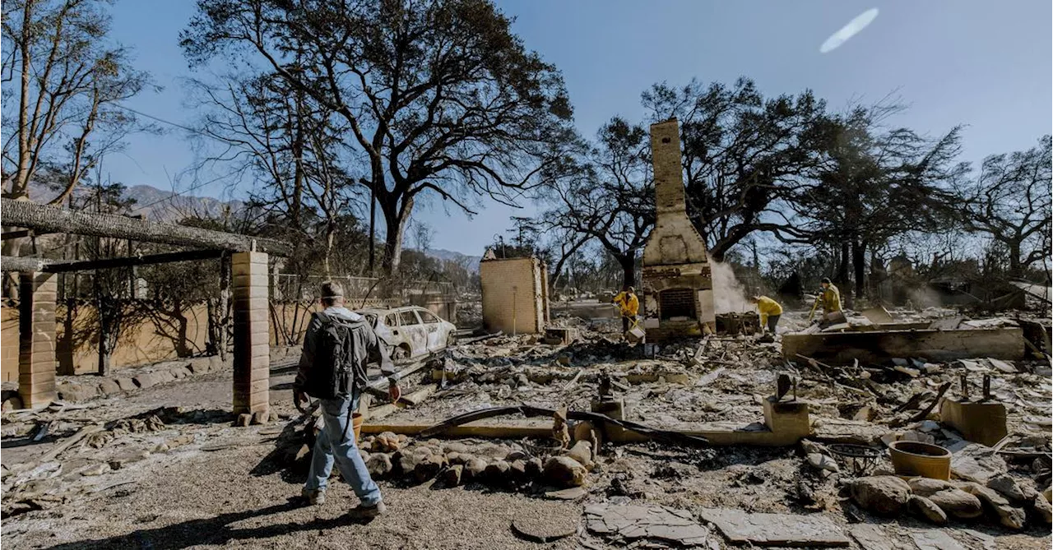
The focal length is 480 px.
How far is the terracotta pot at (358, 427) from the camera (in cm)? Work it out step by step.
Edges: (358, 412), (358, 442)
Physical span ≈ 28.1 cm
Span in the image = 442 − 412 = 30 px
Depth = focal length × physical span / span in the image = 480 × 28.1 / 30 = 449.6 cm
